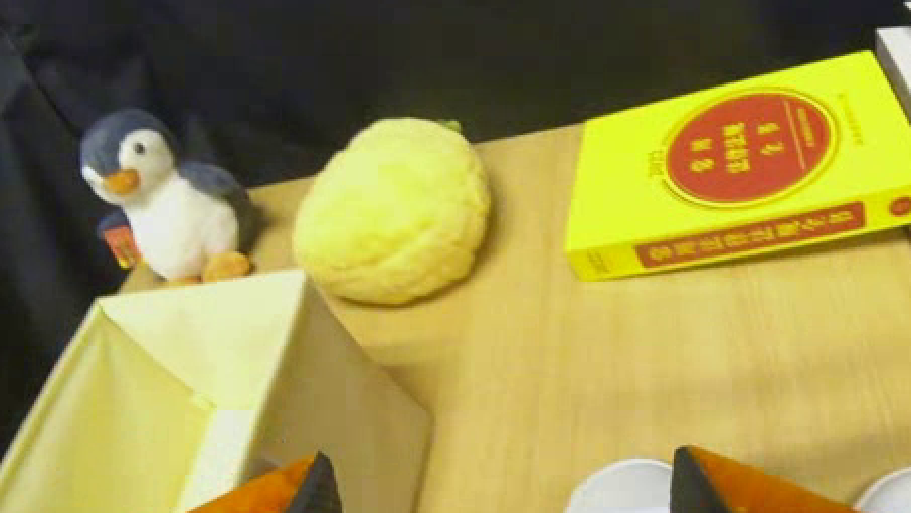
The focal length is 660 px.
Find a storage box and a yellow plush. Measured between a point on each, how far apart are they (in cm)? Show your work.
Storage box: pixel (210, 383), depth ≈ 44.4 cm
Yellow plush: pixel (399, 202), depth ≈ 47.9 cm
Difference across the image ≈ 21.2 cm
Depth difference = 47.9 - 44.4 = 3.5 cm
Distance = sqrt(difference across the image^2 + depth difference^2) = sqrt(21.2^2 + 3.5^2) = 21.5 cm
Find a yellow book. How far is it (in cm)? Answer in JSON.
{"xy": [757, 165], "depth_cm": 43.7}
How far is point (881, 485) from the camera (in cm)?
25.4
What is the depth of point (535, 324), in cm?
46.9
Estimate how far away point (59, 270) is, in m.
0.893
